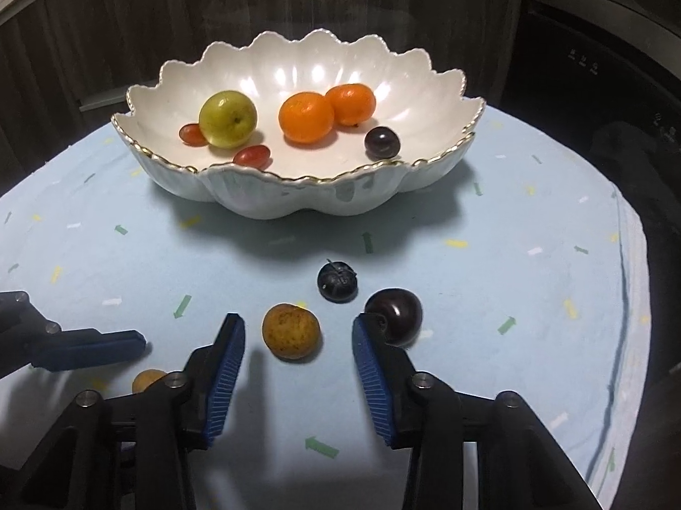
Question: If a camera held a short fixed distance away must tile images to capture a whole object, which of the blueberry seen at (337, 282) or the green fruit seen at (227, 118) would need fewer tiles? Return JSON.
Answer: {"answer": "the blueberry"}

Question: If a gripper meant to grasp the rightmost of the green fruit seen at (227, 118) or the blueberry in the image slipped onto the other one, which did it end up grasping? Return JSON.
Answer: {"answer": "the green fruit"}

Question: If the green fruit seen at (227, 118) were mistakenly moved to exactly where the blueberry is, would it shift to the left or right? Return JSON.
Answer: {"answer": "right"}

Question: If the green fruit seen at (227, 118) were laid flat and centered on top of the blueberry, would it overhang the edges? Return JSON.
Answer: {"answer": "yes"}

